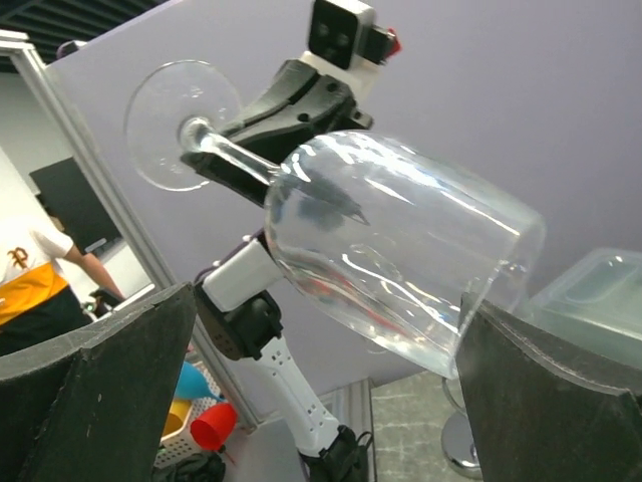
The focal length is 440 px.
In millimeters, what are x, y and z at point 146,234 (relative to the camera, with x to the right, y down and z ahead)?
(-361, -14, 914)

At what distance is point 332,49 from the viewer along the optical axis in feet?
1.040

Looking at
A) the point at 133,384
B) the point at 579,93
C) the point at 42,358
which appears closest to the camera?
the point at 42,358

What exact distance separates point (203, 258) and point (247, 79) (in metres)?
0.374

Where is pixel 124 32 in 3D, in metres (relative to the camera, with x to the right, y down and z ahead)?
(-0.357, -0.379, 0.797)

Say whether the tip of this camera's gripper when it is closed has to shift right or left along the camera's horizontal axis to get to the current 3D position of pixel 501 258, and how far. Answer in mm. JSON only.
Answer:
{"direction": "right", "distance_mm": 48}

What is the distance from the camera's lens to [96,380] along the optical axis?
90mm

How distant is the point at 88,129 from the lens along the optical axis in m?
0.854

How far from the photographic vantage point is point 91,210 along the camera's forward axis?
990 millimetres

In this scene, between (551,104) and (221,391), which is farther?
(221,391)

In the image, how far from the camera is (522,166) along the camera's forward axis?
2.718ft

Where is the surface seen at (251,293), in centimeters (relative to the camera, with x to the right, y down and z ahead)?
(-8.8, 6.7, 56.0)

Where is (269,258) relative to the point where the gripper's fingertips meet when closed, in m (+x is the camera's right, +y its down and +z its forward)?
(-0.057, 0.002, 0.342)

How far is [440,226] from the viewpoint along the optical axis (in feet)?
0.402

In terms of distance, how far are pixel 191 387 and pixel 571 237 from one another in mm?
938

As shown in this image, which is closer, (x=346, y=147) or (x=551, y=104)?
(x=346, y=147)

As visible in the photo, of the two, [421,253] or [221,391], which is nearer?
[421,253]

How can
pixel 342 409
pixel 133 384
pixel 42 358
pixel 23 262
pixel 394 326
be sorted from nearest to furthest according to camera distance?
pixel 42 358
pixel 133 384
pixel 394 326
pixel 342 409
pixel 23 262

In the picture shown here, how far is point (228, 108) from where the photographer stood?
0.248 meters

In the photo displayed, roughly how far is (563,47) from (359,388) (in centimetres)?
80.3

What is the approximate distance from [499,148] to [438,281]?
78.6cm

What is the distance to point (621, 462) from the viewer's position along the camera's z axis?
0.058 meters

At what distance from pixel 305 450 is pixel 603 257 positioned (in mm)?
572

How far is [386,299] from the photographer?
0.134m

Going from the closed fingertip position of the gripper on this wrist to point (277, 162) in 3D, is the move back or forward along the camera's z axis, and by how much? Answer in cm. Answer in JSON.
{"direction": "forward", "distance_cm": 13.3}

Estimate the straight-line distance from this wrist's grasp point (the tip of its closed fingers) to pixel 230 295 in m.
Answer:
0.445

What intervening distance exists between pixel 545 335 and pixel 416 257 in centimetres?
4.0
